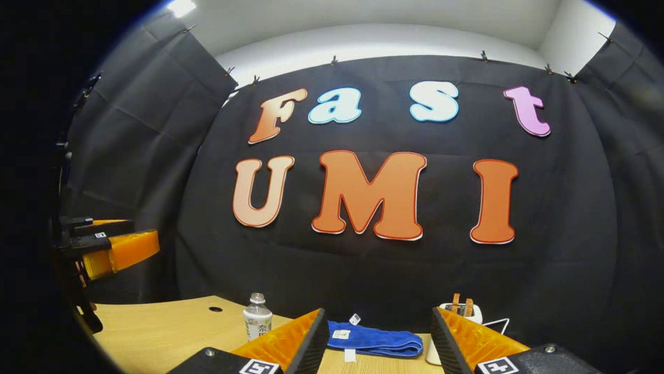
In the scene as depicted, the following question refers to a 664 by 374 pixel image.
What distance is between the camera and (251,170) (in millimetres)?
930

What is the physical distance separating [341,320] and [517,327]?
600 mm

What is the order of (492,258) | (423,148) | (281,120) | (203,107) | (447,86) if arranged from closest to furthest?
1. (492,258)
2. (423,148)
3. (447,86)
4. (281,120)
5. (203,107)

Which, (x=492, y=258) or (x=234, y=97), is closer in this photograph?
(x=492, y=258)

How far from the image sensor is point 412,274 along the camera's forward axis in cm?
58.8

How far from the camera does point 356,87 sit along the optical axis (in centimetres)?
94.8

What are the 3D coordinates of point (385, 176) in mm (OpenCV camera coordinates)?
(169, -40, 700)

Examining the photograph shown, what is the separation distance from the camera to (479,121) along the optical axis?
2.192 feet

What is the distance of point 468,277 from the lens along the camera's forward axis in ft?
1.701

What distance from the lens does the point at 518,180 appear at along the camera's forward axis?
53.5 centimetres

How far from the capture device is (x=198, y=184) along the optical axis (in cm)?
103.2

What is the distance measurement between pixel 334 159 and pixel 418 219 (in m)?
0.369

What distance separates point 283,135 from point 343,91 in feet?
1.133

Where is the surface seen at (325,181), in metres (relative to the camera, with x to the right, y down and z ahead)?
(-0.024, -0.022, 0.777)

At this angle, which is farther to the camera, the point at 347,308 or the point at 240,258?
the point at 240,258

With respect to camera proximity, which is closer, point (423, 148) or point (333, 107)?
point (423, 148)

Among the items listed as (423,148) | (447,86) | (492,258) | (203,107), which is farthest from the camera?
(203,107)

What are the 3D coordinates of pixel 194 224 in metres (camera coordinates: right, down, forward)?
(-0.692, 0.177, 0.949)

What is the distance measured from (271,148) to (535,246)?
3.521 feet

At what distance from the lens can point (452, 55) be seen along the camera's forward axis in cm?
87.5

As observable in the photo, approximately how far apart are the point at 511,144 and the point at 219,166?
1253 millimetres

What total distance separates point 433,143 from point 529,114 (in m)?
0.477

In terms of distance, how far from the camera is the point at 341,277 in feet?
2.178
